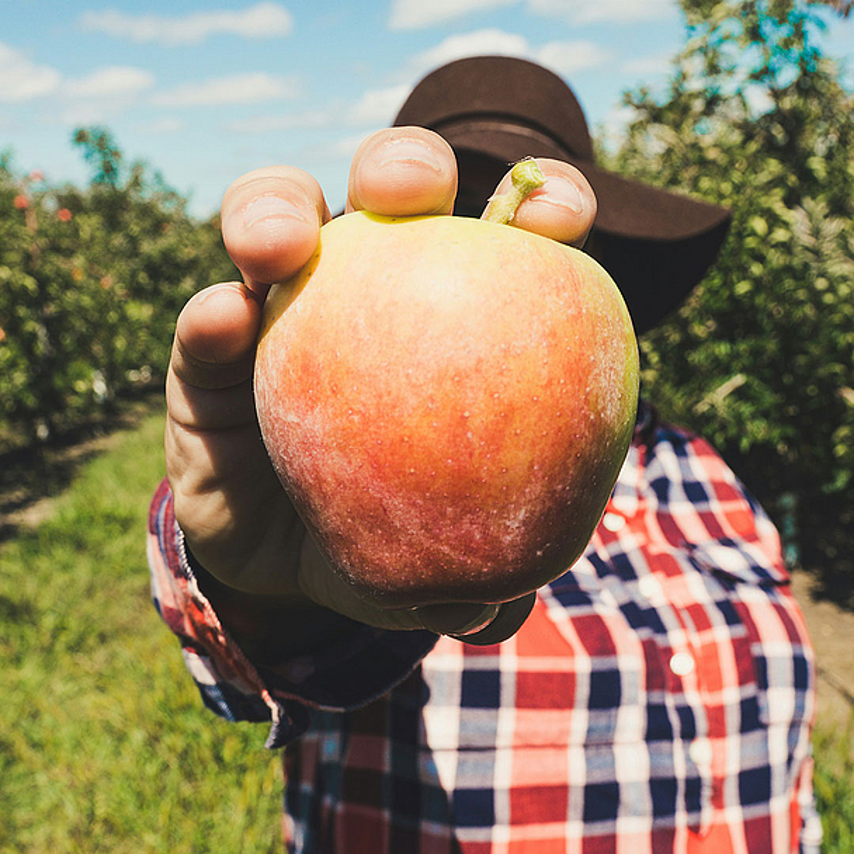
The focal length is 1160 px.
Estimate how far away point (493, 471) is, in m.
0.562
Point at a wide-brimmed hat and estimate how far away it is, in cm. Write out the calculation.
Position in the image: (558, 129)
Endpoints: (440, 68), (701, 276)
Size in the image = sqrt((701 - 440)^2 + (276 - 68)^2) = 334 px
Physical size ≈ 30.0 cm
Distance from the camera = focal length * physical size / size in the image = 1160 * 30.0 / 334 = 104.2 cm
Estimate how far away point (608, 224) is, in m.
1.009
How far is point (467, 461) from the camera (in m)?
0.562
